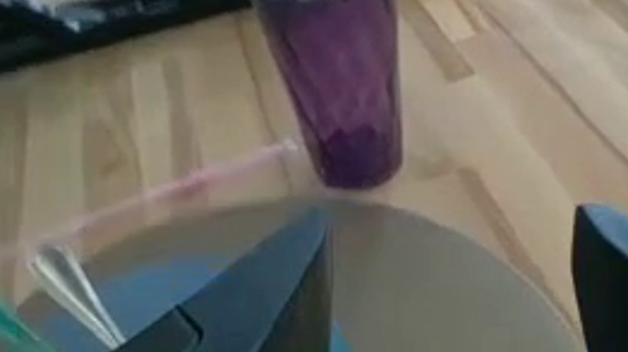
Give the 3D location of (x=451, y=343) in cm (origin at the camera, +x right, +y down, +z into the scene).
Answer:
(7.5, 9.0, 42.3)

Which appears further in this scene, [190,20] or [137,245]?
[190,20]

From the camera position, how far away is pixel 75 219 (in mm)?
564

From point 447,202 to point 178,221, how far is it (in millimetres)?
181

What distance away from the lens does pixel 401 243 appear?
486 mm

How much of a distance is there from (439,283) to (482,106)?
17.1cm

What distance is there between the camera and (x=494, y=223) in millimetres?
484

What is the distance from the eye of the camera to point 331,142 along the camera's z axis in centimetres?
50.3

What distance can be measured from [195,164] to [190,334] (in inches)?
20.41

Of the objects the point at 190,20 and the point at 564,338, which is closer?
the point at 564,338

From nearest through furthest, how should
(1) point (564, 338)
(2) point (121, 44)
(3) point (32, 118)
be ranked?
(1) point (564, 338) → (3) point (32, 118) → (2) point (121, 44)

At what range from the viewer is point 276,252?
0.090 metres

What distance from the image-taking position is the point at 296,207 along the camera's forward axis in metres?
0.530

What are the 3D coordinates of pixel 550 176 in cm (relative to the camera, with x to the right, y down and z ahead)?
(15.6, 0.0, 50.4)

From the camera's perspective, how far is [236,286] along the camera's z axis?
0.082m

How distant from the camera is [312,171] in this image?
1.818ft

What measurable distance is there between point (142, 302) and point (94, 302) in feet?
0.078

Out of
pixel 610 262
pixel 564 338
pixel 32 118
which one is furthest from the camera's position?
pixel 32 118

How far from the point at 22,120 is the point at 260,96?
20.2cm

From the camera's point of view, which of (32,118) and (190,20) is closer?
(32,118)

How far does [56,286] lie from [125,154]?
215 millimetres

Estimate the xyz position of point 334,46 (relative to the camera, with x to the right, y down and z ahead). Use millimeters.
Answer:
(13, -74, 444)

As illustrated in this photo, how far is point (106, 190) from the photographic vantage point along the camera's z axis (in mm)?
583
